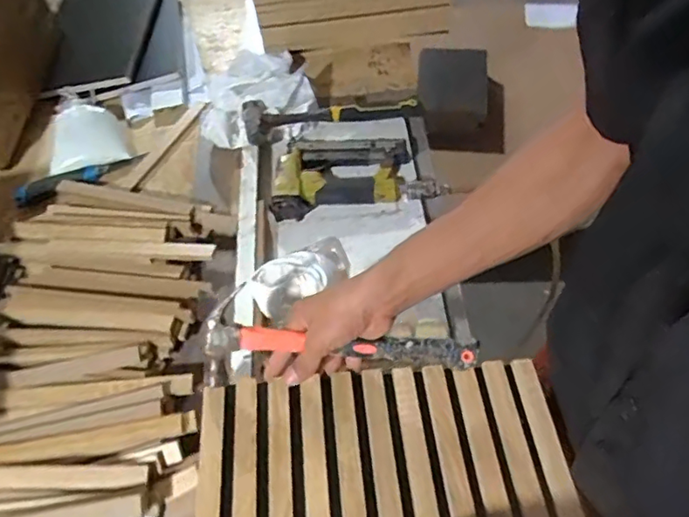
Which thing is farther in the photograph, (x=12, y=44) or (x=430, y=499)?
(x=12, y=44)

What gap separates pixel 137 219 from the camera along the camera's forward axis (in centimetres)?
77.7

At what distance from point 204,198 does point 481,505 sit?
57.5 cm

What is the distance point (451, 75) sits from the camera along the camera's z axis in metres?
1.75

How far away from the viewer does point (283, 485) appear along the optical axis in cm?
51.1

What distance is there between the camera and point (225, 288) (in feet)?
2.44

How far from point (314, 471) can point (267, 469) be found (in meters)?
0.04

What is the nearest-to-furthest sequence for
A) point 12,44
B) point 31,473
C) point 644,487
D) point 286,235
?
point 644,487 < point 31,473 < point 286,235 < point 12,44

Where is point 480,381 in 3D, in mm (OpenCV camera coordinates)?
(137, 124, 566)

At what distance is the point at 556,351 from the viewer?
52.7 cm

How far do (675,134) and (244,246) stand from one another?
0.53 m

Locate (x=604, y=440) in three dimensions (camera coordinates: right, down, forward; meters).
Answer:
(0.185, 0.129, 0.399)

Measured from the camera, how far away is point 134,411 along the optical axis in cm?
60.6

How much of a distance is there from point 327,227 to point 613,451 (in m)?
0.47

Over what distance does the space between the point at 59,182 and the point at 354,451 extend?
2.147 feet

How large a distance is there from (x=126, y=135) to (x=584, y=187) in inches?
29.83

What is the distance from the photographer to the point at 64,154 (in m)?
0.91

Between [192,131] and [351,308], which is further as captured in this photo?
[192,131]

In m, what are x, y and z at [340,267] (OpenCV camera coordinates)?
(-0.006, 0.012, 0.719)

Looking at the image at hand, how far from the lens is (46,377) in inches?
25.63

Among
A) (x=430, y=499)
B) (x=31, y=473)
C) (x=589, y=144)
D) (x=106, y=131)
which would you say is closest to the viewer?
(x=589, y=144)

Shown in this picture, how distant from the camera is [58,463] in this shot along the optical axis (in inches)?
22.67

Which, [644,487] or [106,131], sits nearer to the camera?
[644,487]
